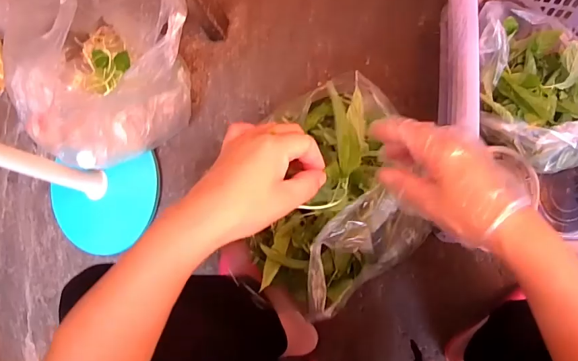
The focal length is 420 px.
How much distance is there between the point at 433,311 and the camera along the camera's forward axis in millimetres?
695

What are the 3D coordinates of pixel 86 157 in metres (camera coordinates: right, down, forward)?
(-0.335, -0.025, 0.629)

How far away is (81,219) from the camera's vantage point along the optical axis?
78.8 cm

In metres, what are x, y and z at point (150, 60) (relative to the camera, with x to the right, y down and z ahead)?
(-0.194, -0.157, 0.529)

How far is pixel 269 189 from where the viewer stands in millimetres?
308

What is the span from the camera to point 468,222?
0.288 m

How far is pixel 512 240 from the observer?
274mm

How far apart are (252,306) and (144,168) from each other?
0.351 metres

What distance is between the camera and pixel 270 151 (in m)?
0.304

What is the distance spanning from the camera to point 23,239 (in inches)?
31.99

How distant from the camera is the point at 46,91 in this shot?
0.657 meters

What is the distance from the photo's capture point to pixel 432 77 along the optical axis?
74.4cm

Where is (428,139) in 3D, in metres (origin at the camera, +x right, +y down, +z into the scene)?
(0.110, -0.031, 0.315)
